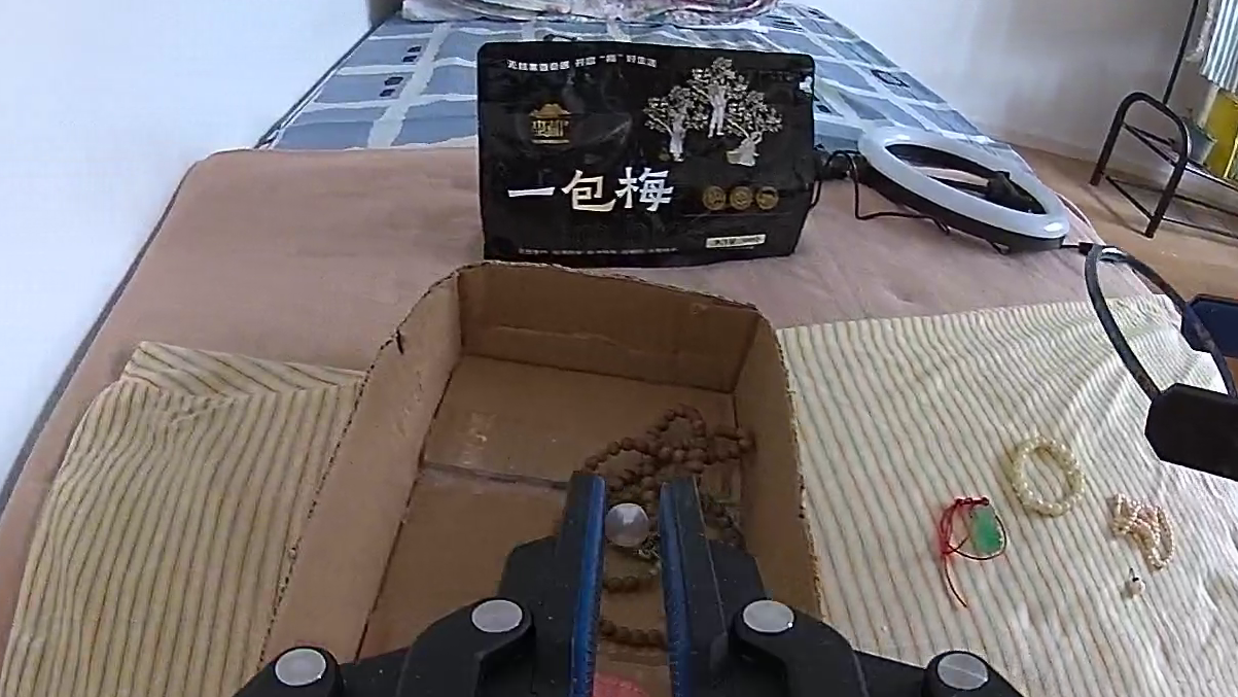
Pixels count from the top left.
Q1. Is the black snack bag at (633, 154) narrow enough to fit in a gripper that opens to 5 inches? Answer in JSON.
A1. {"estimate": false}

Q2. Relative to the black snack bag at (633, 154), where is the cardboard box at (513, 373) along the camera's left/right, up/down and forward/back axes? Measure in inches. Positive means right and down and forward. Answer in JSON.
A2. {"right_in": -2.6, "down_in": 5.5, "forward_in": -3.0}

